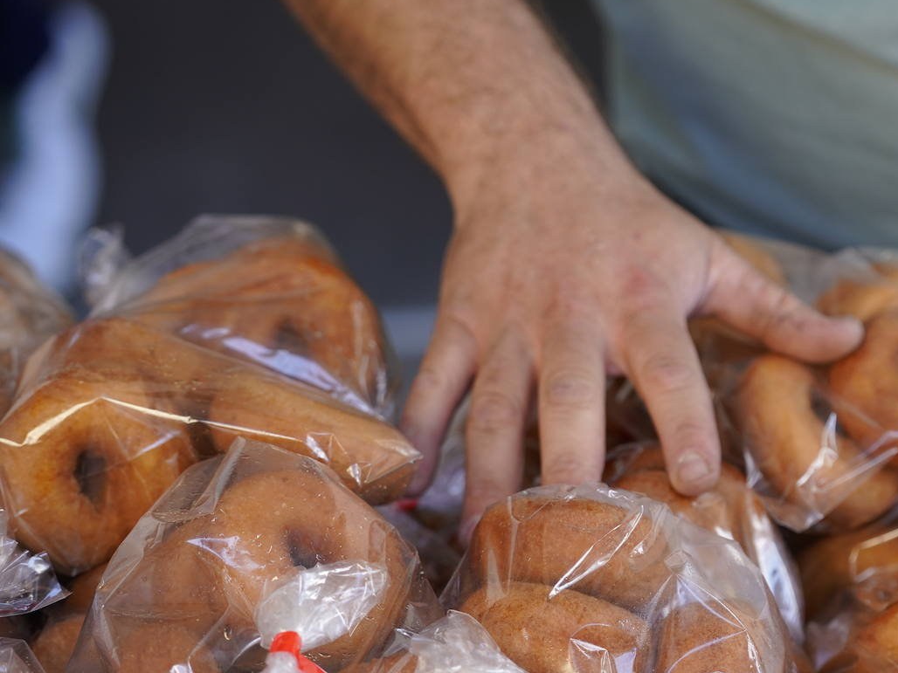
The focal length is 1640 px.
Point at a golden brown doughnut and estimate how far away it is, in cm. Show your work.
Location: (276, 314)
Edges: (159, 280), (384, 346)
Apparent size = sqrt((384 - 159)^2 + (346 - 280)^2) = 234 px
Actual size: about 8.5 cm
Depth = focal length * actual size / apparent size = 1640 * 8.5 / 234 = 59.6 cm
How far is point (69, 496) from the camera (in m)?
0.510
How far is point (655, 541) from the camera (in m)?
0.502
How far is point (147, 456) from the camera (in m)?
0.517
